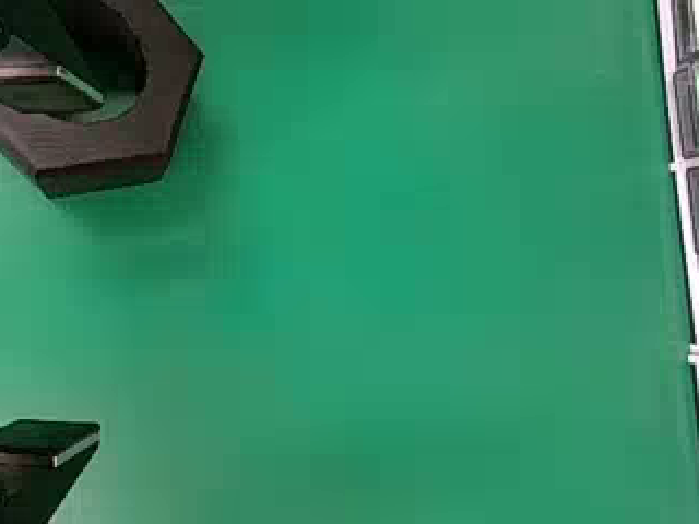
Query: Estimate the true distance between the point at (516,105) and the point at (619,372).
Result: 228 mm.
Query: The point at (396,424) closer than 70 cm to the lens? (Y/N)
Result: Y.
